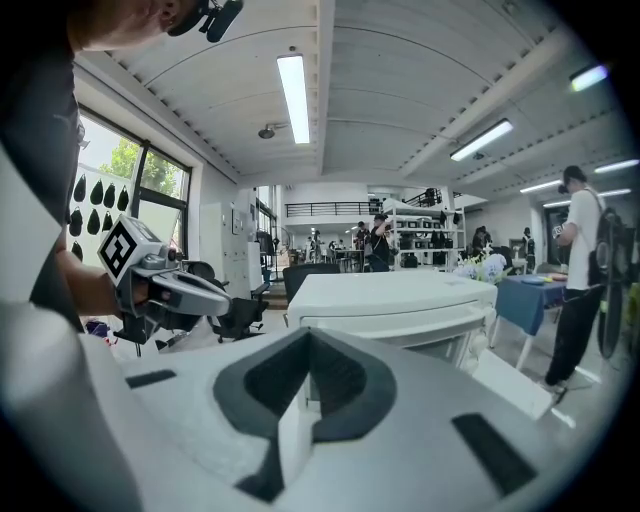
Distance (the oven at pixel (391, 297), the point at (404, 237)): 309 cm
depth of the oven at pixel (391, 297): 22 cm
front-most of the point at (334, 317), the point at (229, 186): the point at (334, 317)
